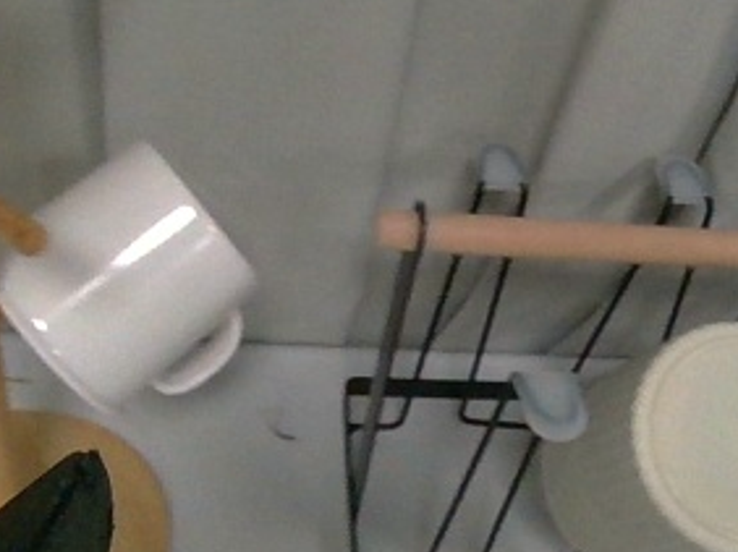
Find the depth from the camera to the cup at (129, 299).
About 322 millimetres.

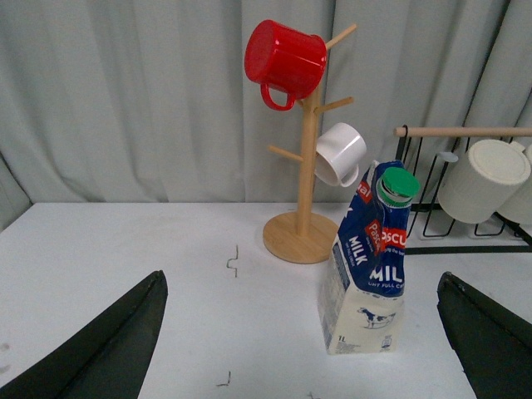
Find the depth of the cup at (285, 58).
About 349 millimetres.

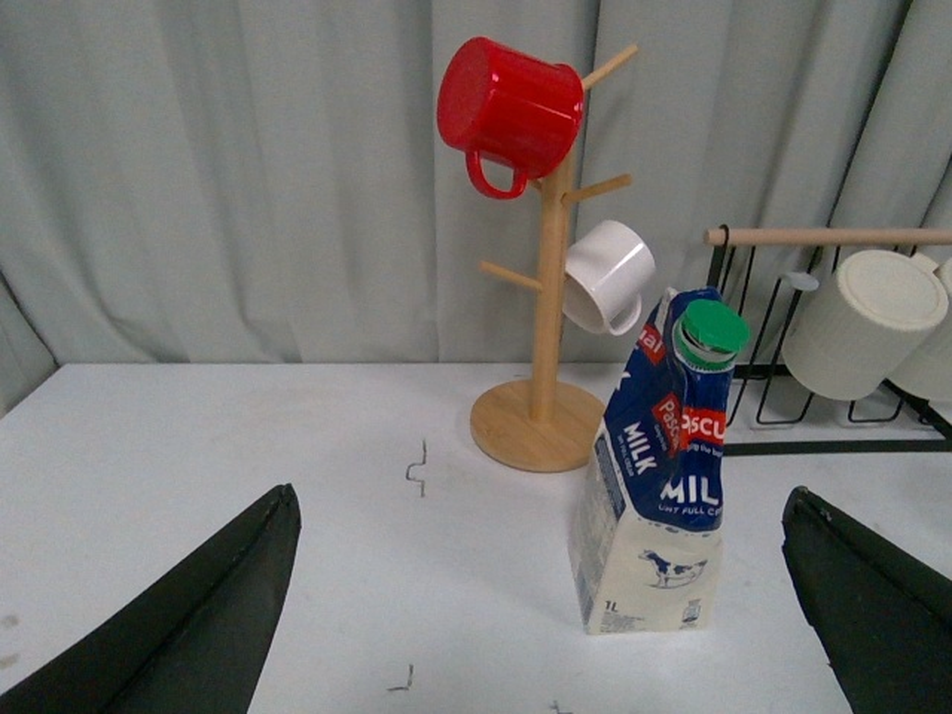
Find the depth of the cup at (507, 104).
About 349 millimetres.

